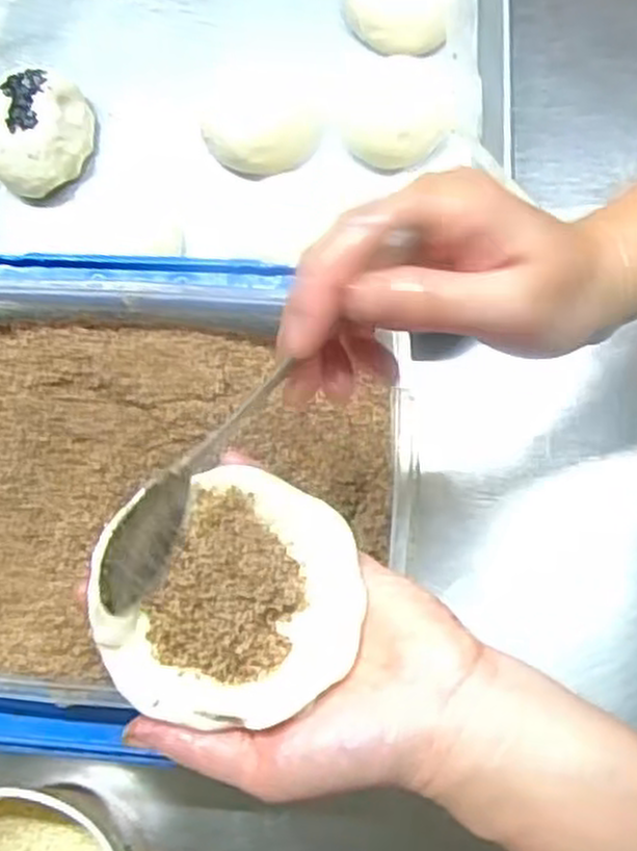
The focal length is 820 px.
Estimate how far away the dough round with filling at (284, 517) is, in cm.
30.6
